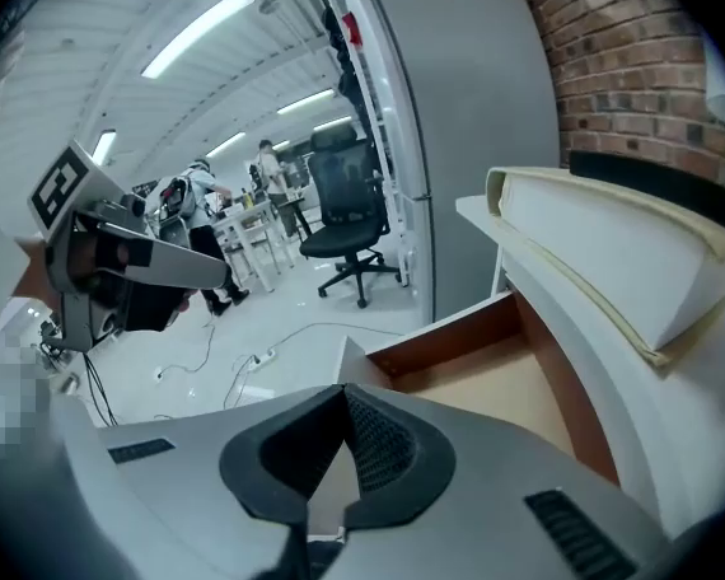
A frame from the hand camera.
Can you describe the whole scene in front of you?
My gripper is in the foreground, next to an open, empty-looking drawer in a white piece of furniture by a brick-patterned wall. Another gripper-like device with a black-and-white square marker is on the left. Behind them is a bright white room with an office chair, a tall grey cabinet or fridge, tables, and people standing in the background.

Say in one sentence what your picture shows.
It shows a wide-angle view from my gripper of an open drawer and a bright workspace with an office chair and people in the background.

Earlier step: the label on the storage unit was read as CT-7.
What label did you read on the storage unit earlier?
CT-7

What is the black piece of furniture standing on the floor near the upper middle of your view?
It is a black office chair on wheels.

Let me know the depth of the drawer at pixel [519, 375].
0.244 m

